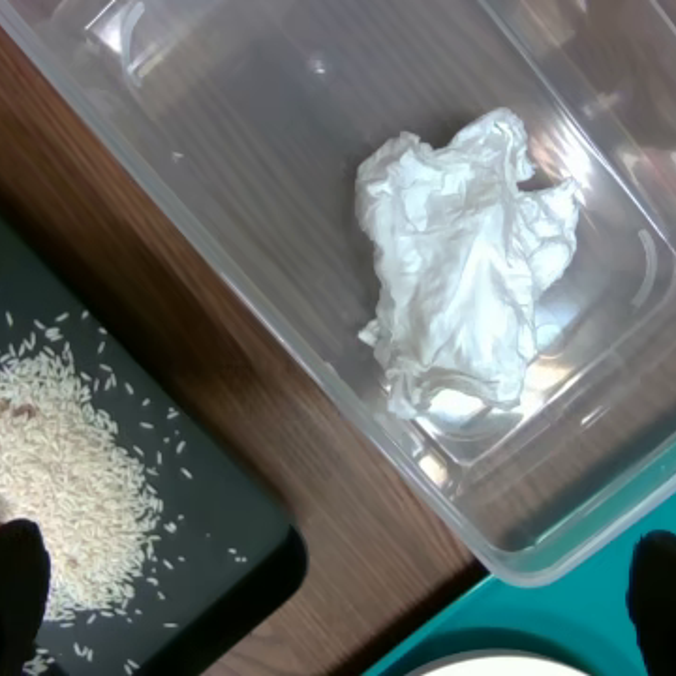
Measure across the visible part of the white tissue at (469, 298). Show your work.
Physical span: about 11.4 cm
Endpoints: (467, 129), (471, 395)
Apparent span = sqrt((471 - 467)^2 + (395 - 129)^2) = 266 px
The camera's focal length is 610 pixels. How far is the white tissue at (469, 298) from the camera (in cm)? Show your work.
Depth = focal length * physical span / apparent span = 610 * 11.4 / 266 = 26.1 cm
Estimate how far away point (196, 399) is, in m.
0.315
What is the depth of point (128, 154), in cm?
20.6
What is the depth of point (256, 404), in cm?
31.7
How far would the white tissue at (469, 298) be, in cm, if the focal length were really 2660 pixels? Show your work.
Depth = focal length * physical span / apparent span = 2660 * 11.4 / 266 = 114.0 cm
